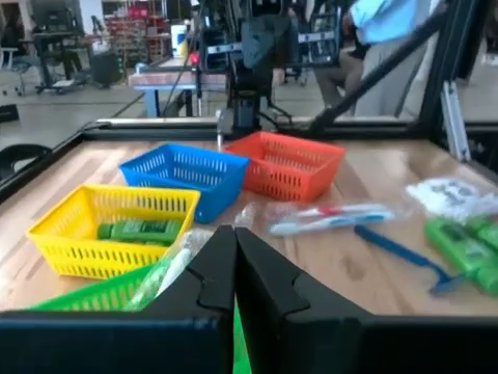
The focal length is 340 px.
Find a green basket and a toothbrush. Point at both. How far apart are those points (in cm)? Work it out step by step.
Green basket: at (104, 296), depth ≈ 25.1 cm
Toothbrush: at (291, 228), depth ≈ 39.3 cm
Difference in the image plane ≈ 18.0 cm
Depth difference = 39.3 − 25.1 = 14.2 cm
Straight-line distance = √(difference in the image plane² + depth difference²) = √(18.0² + 14.2²) = 22.9 cm
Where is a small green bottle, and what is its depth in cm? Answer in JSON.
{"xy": [471, 256], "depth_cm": 31.2}
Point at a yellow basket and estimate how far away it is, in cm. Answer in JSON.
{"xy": [81, 256], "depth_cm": 32.0}
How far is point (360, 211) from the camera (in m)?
0.42
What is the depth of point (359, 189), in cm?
48.7
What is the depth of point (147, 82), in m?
1.65
